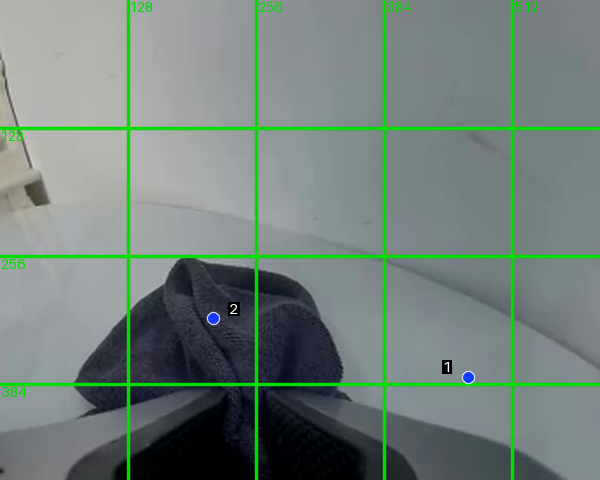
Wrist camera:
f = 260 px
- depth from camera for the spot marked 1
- Roughly 12.6 centimeters.
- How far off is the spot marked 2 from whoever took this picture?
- Roughly 11.4 centimeters.
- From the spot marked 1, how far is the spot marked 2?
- Roughly 14.0 centimeters.
